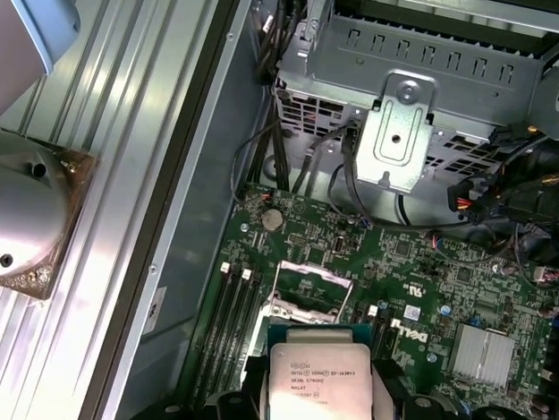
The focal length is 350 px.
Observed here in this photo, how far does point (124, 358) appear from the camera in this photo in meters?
0.179

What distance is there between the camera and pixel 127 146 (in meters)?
0.369

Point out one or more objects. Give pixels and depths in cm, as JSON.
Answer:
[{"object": "cpu cover", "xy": [313, 270], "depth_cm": 32.7}]

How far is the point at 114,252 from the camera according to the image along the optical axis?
0.361m

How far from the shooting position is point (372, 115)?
25.8 cm

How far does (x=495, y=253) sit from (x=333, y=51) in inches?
8.73

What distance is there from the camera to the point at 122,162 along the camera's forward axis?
1.206 feet

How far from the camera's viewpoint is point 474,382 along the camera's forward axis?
30.8cm

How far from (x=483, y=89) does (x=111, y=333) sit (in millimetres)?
289

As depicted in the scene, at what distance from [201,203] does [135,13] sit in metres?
0.269

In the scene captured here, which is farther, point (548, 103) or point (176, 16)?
point (176, 16)

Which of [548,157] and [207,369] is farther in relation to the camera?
[207,369]

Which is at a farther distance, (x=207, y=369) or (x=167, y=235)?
(x=207, y=369)

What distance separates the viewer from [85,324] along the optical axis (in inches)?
14.02

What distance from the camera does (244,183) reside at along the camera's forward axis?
34.1 centimetres

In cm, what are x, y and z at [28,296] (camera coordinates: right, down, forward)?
(-26.2, 9.1, 36.2)

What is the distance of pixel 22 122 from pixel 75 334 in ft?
0.762

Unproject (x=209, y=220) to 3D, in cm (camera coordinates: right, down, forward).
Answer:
(-5.5, 0.9, 27.7)
